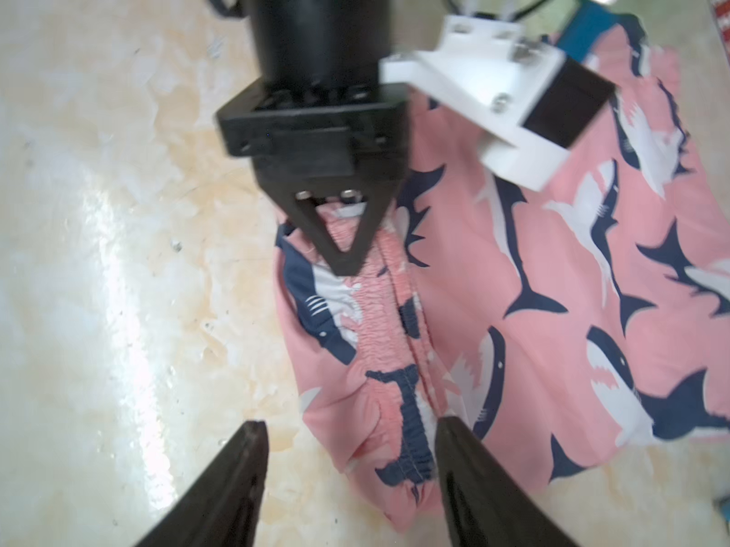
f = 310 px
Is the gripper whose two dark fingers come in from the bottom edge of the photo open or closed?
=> The gripper at the bottom edge is open.
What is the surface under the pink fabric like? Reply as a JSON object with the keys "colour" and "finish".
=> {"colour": "cream", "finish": "shiny"}
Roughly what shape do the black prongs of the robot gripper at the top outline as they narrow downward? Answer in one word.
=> Triangle
Is it the shorts @ column 572, row 308 or the point at column 685, row 448 that's farther from the camera? Answer in a sentence.
=> Looking at the shorts @ column 572, row 308 and the point at column 685, row 448, the one further back is the point at column 685, row 448.
